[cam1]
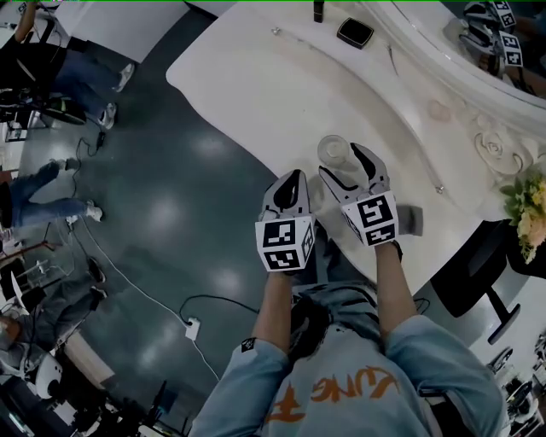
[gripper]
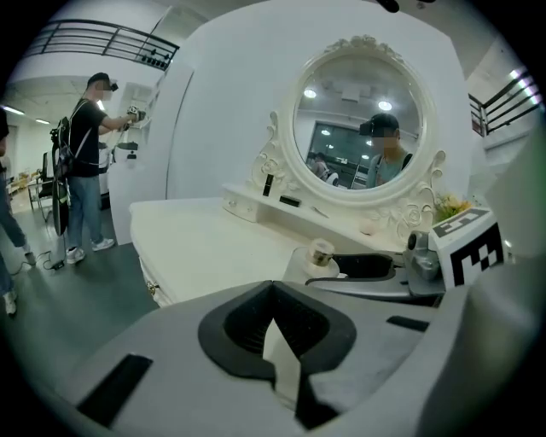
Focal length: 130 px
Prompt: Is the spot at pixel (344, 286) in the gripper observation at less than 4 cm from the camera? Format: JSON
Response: {"estimate": false}

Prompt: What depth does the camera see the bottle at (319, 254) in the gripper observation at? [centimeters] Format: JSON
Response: {"estimate_cm": 13.7}

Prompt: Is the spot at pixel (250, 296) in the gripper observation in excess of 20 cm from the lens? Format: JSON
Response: {"estimate": false}

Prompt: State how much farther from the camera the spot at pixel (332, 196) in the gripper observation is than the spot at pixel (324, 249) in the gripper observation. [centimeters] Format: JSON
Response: {"estimate_cm": 23.6}

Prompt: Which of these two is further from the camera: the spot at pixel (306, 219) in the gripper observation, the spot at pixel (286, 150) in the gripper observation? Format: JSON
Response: {"estimate": "spot at pixel (286, 150) in the gripper observation"}

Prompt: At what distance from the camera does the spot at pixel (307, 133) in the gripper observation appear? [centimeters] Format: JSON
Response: {"estimate_cm": 42.8}

